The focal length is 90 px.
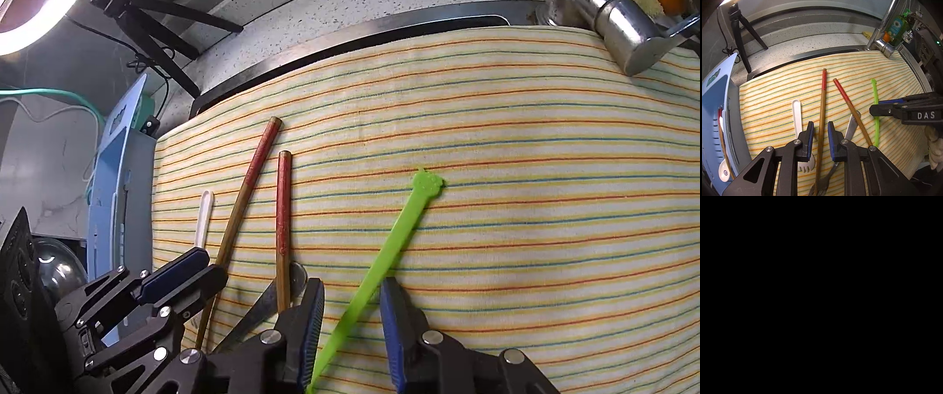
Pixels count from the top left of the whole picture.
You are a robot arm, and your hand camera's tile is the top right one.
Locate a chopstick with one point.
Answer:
(823, 105)

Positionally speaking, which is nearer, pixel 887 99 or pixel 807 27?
pixel 887 99

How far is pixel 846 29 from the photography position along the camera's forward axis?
0.292 metres

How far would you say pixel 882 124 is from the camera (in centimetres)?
13.9

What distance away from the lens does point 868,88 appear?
163mm

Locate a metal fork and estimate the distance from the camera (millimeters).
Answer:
(850,128), 135 millimeters

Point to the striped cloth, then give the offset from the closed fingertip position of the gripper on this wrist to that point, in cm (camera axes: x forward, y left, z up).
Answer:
[774,96], offset (1.1, 7.7, 4.1)

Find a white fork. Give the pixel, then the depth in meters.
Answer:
(797, 114), 0.135 meters

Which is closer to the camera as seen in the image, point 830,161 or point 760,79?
point 830,161

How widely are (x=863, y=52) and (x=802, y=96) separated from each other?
0.196m

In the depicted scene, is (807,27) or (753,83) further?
(807,27)

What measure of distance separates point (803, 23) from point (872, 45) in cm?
23.9

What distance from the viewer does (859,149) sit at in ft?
0.229

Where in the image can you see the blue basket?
(711, 96)

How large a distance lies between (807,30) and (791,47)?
0.286 feet

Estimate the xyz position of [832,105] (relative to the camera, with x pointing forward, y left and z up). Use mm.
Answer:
(146, -18, -8)

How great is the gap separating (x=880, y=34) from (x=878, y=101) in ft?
0.726

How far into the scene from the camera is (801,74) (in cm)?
16.2

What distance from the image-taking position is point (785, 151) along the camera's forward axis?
0.209 ft

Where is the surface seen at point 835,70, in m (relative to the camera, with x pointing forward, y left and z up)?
(0.172, -0.028, 0.059)

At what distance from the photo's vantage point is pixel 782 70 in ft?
0.521

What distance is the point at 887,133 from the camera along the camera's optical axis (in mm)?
134
